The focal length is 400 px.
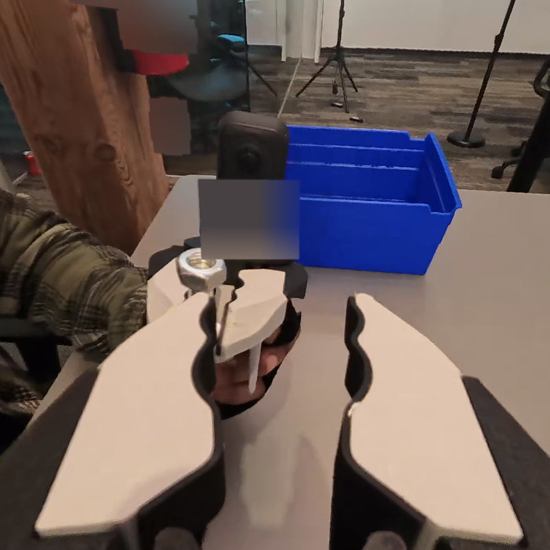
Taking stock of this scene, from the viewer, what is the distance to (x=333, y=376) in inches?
15.20

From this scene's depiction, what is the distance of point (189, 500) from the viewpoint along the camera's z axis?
0.06 meters

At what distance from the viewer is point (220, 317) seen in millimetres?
181

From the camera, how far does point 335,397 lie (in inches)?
14.39

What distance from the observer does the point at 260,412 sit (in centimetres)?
35.3

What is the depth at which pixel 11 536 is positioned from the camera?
5.5 cm

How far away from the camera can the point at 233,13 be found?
253.6 cm

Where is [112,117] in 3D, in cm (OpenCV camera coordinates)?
(-27.2, -25.3, 72.5)

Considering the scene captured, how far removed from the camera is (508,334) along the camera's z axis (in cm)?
42.7

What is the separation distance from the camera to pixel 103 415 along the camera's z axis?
7.8cm
